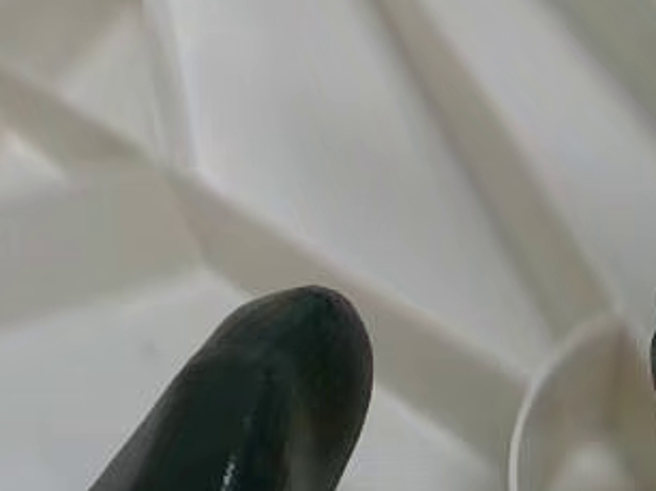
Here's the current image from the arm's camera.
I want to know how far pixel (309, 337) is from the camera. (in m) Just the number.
0.085

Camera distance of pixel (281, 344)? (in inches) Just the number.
3.2

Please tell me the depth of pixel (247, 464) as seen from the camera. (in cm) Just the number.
6.5

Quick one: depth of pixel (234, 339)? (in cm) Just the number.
8.2

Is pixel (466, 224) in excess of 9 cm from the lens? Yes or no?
yes

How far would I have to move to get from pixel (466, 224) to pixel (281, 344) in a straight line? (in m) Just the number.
0.100

